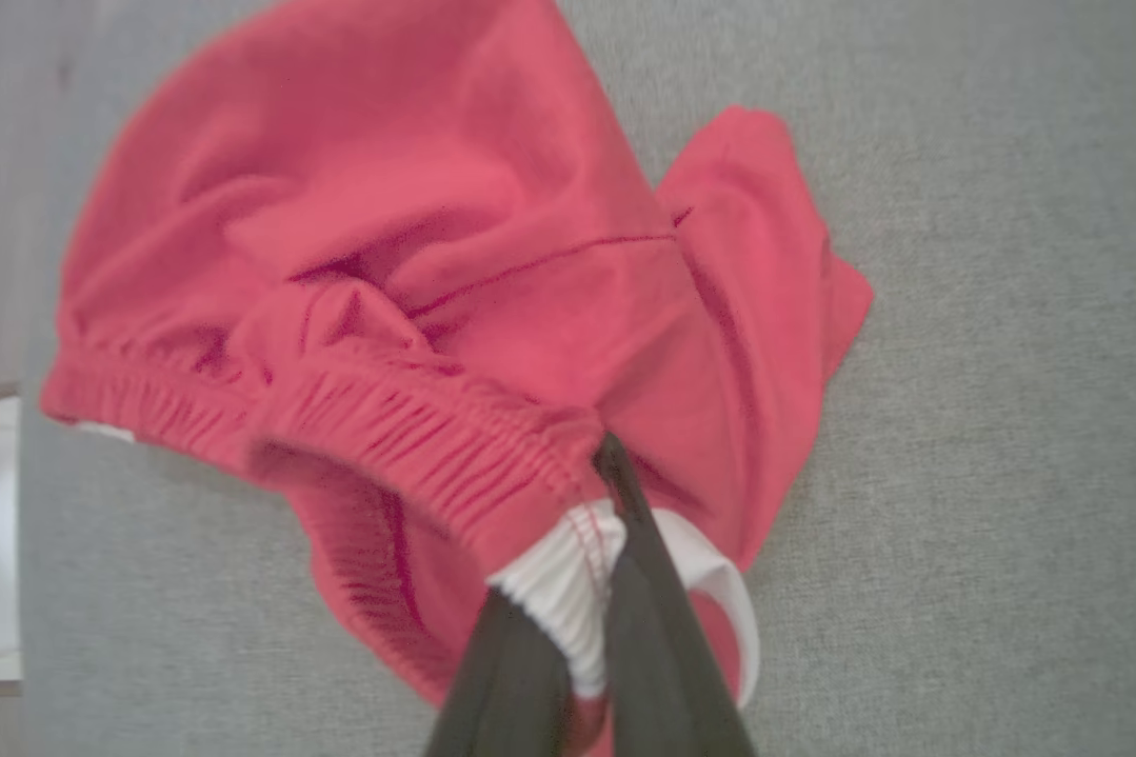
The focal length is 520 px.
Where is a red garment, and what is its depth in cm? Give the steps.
Position in the image: (384, 262)
Edge pixels: (165, 81), (766, 533)
Span in pixels = sqrt((766 - 165)^2 + (533 - 81)^2) = 752 px
Physical span: about 19.4 cm
Distance from the camera = focal length * physical span / span in pixels = 520 * 19.4 / 752 = 13.4 cm
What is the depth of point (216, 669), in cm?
16.5
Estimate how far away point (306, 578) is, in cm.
16.3
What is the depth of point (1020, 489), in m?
0.149
